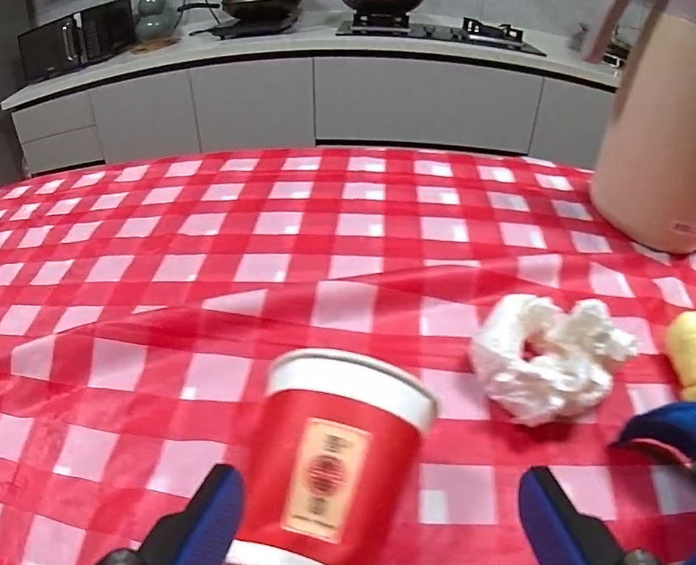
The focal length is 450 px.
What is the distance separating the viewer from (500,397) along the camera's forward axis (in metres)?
0.206

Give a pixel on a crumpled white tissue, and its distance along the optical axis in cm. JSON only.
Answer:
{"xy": [547, 358], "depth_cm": 19.0}

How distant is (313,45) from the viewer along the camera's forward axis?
4.350 feet

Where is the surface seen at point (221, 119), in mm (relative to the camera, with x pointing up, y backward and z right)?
(593, -1490, -451)

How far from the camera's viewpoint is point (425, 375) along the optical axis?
0.228 meters

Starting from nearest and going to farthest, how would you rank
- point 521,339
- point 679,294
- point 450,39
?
1. point 521,339
2. point 679,294
3. point 450,39

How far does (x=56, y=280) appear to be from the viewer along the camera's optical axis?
0.993 feet

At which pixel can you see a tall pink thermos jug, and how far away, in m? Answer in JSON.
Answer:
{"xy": [675, 126], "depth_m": 0.265}

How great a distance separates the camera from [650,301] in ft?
0.903

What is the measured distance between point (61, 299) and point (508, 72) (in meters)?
1.458

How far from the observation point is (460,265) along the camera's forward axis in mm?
281

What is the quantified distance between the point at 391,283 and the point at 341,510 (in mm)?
159

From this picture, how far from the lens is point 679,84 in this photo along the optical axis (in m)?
0.247

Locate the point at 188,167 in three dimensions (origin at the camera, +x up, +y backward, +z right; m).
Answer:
(0.124, -0.437, -0.165)

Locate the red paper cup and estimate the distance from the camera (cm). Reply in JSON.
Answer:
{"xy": [335, 468], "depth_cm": 13.3}

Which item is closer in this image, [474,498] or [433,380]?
[474,498]

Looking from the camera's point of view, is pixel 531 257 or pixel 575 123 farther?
pixel 575 123

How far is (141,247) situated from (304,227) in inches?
5.10

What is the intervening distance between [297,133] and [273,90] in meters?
0.184

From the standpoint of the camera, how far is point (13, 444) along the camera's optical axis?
18.9cm
